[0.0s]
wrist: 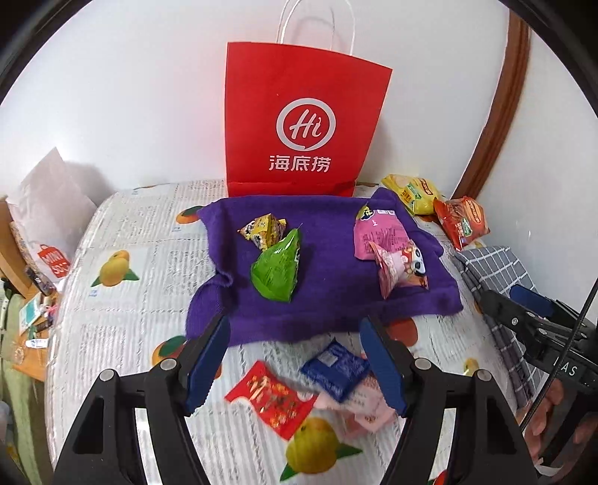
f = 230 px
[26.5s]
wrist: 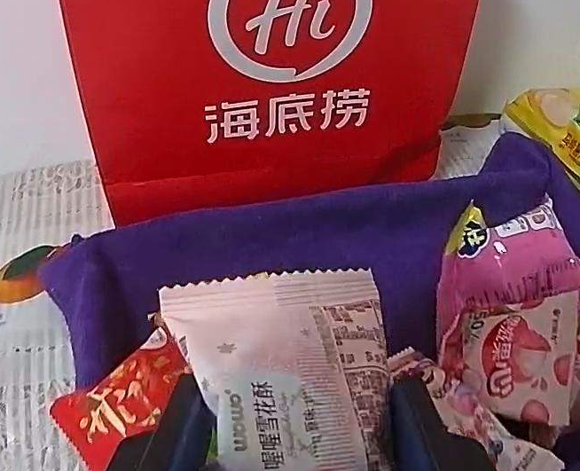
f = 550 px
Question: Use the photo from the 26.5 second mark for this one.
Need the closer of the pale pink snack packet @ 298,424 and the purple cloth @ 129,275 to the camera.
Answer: the pale pink snack packet

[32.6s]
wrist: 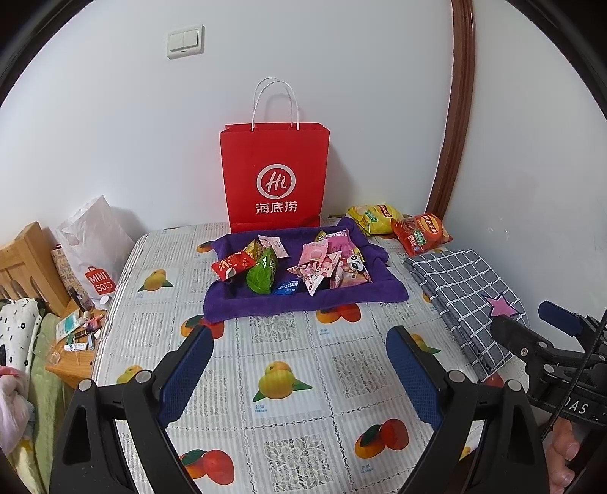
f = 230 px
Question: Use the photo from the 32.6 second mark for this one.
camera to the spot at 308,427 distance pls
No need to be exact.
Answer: 26 cm

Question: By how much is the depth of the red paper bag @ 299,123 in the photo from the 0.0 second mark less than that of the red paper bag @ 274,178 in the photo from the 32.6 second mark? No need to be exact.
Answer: 20 cm

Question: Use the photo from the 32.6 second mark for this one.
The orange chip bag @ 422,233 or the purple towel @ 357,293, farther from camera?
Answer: the orange chip bag

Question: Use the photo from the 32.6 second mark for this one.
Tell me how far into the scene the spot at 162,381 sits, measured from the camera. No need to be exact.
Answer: 7 cm

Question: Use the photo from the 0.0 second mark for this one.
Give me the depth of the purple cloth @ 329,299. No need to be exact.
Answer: 28 cm

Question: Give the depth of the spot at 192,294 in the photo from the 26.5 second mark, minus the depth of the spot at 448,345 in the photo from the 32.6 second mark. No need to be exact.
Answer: -23 cm

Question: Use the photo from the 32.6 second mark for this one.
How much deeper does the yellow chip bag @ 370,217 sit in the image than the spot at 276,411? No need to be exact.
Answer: 32 cm

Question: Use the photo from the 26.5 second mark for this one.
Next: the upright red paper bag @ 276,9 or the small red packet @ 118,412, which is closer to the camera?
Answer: the small red packet

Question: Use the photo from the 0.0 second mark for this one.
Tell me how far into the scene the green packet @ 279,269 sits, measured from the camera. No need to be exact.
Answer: 25 cm

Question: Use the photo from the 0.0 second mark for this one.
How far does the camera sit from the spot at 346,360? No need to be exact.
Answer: 21 cm

